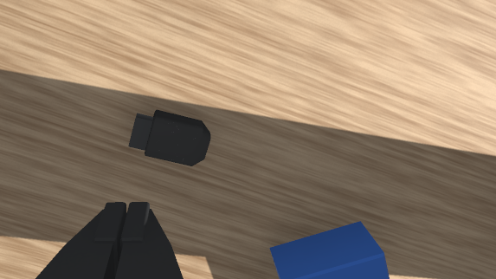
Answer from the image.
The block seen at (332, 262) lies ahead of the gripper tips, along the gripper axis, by nine centimetres.
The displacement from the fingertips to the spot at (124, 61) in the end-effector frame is two centimetres left, three centimetres up and eleven centimetres forward.
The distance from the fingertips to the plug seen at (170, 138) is ten centimetres.
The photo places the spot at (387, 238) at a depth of twenty-six centimetres.
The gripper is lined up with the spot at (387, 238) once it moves fifteen centimetres right and nine centimetres down.
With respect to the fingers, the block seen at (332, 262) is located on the right.
